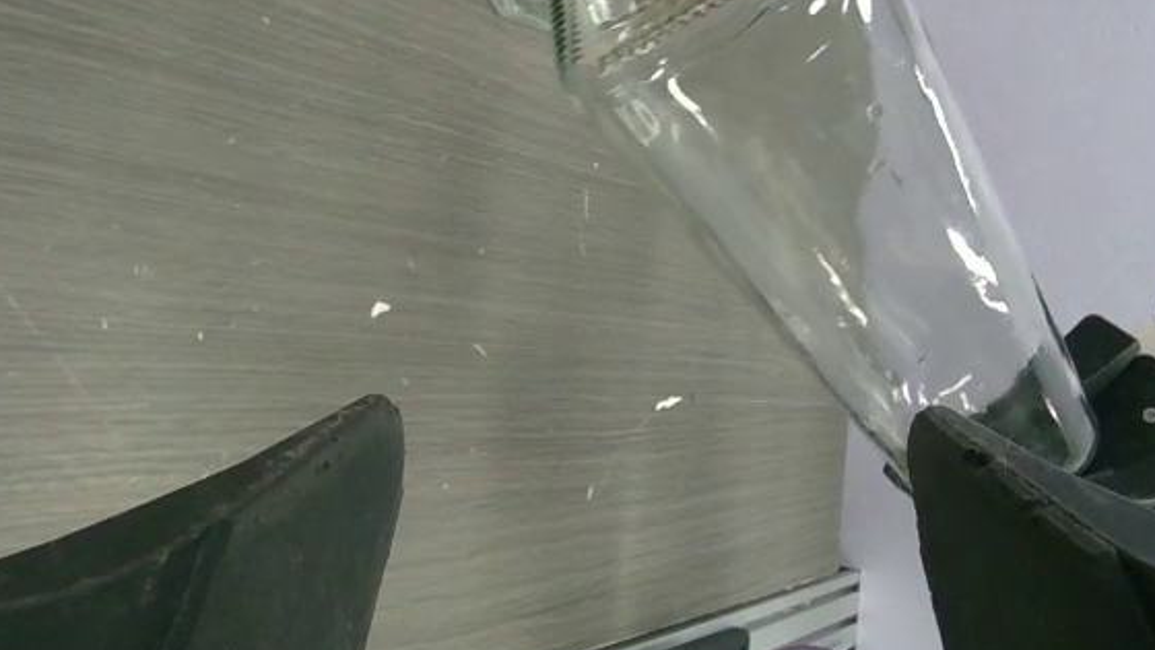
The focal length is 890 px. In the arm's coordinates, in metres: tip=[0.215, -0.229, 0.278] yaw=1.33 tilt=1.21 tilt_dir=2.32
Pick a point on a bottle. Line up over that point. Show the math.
Bottle: at (834, 172)
Where the gripper would land: (27, 381)
Gap right in the image ≈ 0.056 m
Gap up in the image ≈ 0.050 m
Image right, in the arm's axes = (cos(yaw), sin(yaw)) = (cos(1.33), sin(1.33)) = (0.238, 0.971)
Image up, in the arm's axes = (-sin(yaw), cos(yaw)) = (-0.971, 0.238)
Move = gap right · image right + gap up · image up = 0.056 · (0.238, 0.971) + 0.050 · (-0.971, 0.238) = (-0.035, 0.066) m
Target = tip + move = (0.215, -0.229) + (-0.035, 0.066) = (0.180, -0.163) m
Length of the move = √((-0.035)² + 0.066²) = 0.075 m
Lined up to begin with (within 0.02 m)? 0.075 ≥ 0.02, so no
